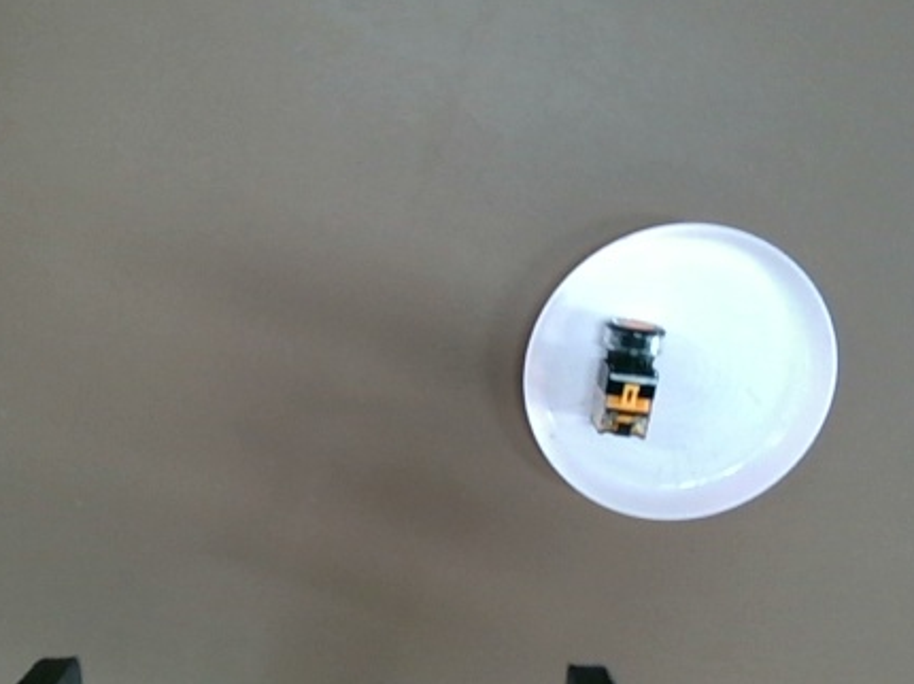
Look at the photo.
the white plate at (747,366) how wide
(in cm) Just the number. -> 18.5
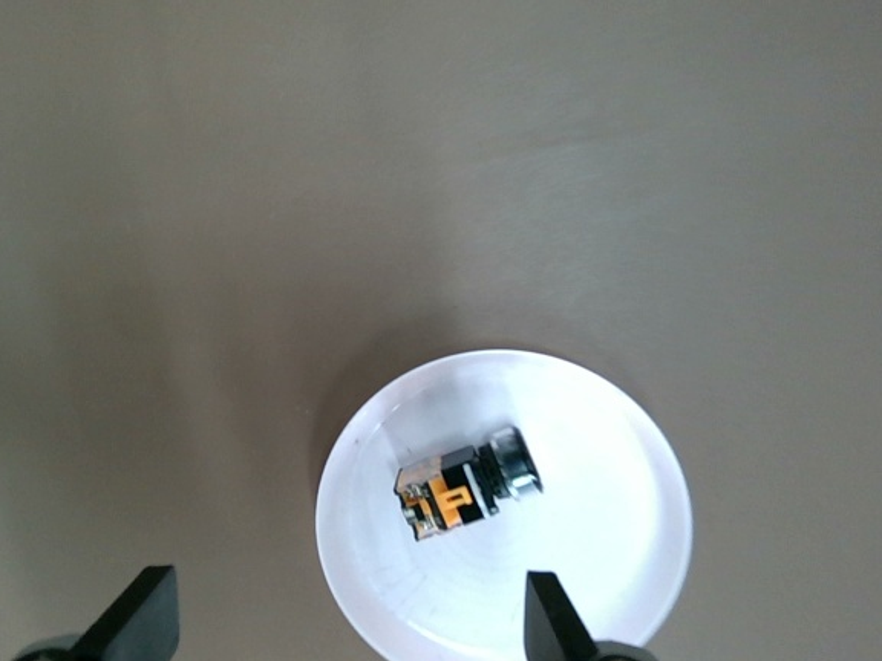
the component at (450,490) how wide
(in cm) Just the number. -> 3.3
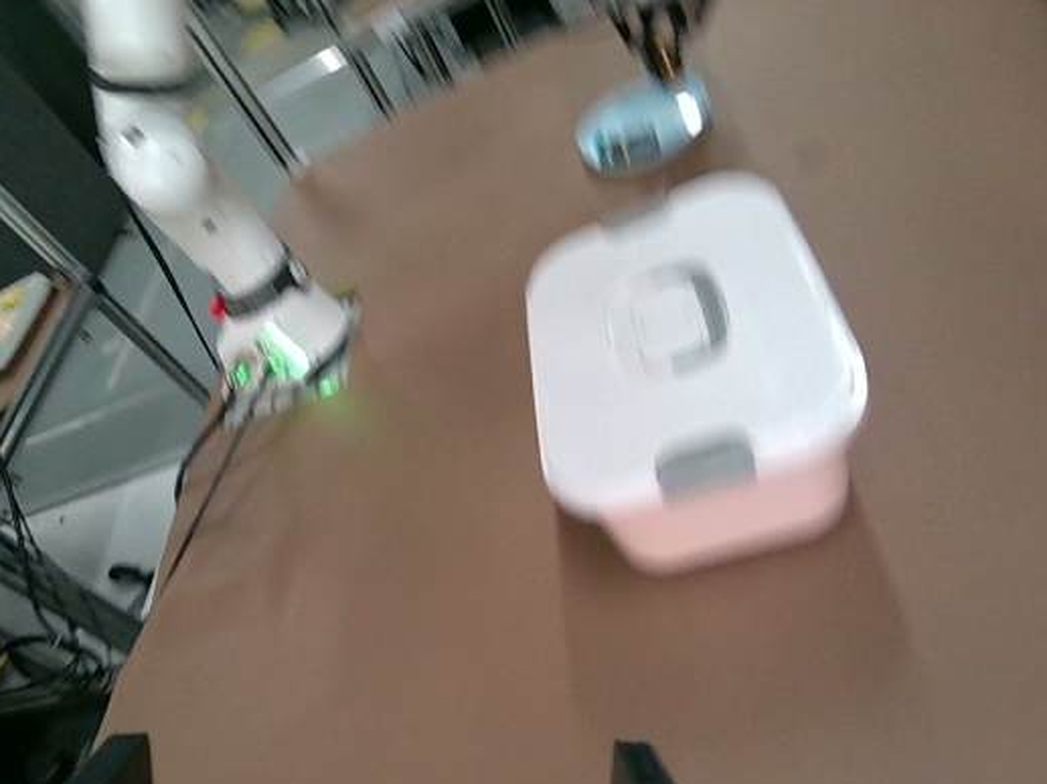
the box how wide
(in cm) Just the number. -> 23.7
